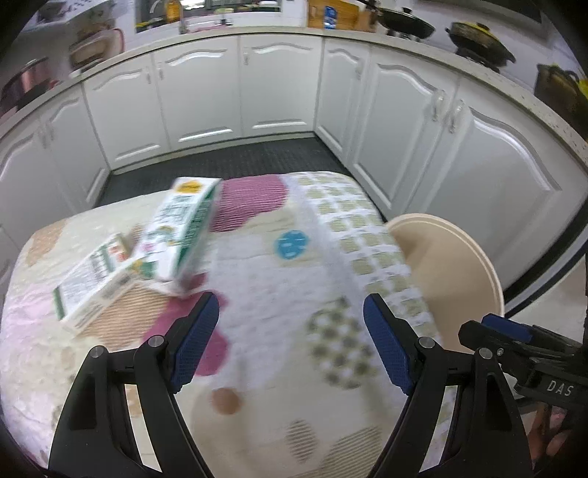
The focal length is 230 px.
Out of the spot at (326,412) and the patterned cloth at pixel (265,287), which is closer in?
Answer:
The closer one is the spot at (326,412).
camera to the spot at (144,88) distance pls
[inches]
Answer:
Roughly 31.7 inches.
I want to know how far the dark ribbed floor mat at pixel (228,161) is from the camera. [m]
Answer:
The dark ribbed floor mat at pixel (228,161) sits about 1.191 meters away.
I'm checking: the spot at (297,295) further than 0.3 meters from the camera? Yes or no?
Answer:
No.
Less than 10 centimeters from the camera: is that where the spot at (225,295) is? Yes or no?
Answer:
No.
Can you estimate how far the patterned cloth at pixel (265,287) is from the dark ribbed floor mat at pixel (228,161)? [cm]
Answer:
Roughly 116.4 centimeters.
